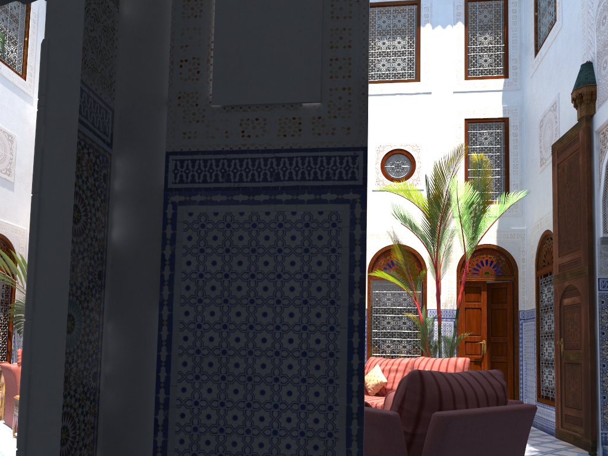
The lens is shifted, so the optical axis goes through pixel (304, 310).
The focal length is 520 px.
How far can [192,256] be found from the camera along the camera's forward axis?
1198 mm

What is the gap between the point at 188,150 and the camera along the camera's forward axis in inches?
48.0

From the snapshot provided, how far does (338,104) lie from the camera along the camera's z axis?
3.88ft

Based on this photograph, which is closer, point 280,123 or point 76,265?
point 76,265

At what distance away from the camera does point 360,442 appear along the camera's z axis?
1.12m

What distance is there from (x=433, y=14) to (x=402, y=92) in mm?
965

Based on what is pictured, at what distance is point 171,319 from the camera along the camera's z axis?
3.91ft

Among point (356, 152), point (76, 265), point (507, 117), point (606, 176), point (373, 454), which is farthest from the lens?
point (507, 117)

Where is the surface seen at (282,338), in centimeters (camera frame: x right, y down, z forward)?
(-5, 6, 116)

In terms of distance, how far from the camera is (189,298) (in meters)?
1.19

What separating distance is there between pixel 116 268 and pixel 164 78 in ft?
1.56

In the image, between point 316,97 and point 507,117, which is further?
point 507,117

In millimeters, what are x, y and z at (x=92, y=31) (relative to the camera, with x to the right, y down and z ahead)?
(-466, -615, 1149)

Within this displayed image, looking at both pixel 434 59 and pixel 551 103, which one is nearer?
pixel 551 103

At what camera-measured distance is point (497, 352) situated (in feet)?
18.5

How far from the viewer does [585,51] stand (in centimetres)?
410

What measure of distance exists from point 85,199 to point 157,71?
1.25ft

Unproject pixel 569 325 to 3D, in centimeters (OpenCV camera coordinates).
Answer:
(210, 12, 411)

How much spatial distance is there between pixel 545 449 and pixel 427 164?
3268 millimetres

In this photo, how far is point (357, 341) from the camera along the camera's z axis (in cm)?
114

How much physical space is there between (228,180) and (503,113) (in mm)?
5434

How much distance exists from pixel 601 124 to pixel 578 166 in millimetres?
342

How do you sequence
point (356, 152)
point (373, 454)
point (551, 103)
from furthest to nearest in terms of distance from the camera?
point (551, 103) > point (373, 454) > point (356, 152)
